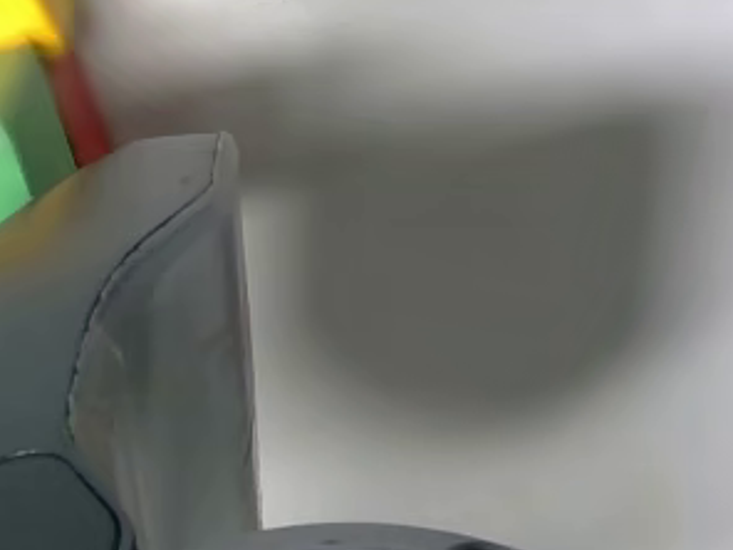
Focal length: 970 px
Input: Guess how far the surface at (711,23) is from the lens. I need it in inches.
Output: Approx. 8.6 inches.
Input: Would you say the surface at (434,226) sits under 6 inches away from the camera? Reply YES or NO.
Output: NO.
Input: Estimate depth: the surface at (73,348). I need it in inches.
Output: Approx. 3.2 inches.
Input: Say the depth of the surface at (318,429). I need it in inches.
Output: Approx. 9.7 inches.
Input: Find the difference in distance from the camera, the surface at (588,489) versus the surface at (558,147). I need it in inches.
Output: Approx. 2.0 inches.
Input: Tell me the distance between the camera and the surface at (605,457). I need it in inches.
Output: Approx. 10.6 inches.
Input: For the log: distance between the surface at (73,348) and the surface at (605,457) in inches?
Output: Approx. 8.3 inches.
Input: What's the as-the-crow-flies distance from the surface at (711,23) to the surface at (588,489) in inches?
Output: Approx. 4.9 inches.
